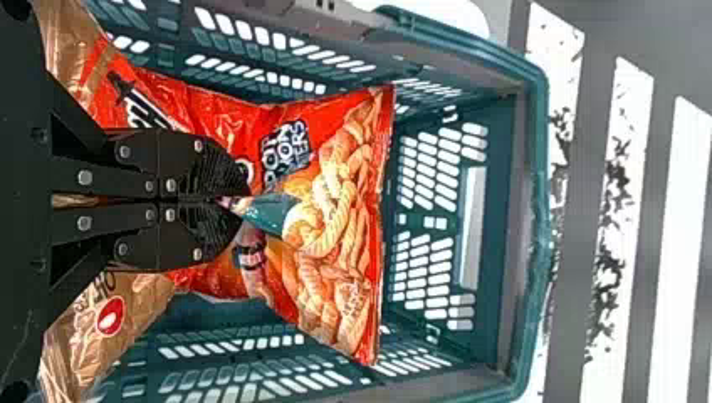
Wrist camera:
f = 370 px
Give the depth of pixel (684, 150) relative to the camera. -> It's about 236.3 cm away.
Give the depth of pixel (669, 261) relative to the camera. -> It's about 230.6 cm away.
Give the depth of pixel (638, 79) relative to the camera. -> It's about 206.7 cm away.
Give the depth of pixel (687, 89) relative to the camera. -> It's about 236.9 cm away.
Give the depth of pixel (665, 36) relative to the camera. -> It's about 220.9 cm away.
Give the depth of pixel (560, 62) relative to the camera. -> It's about 170.8 cm away.
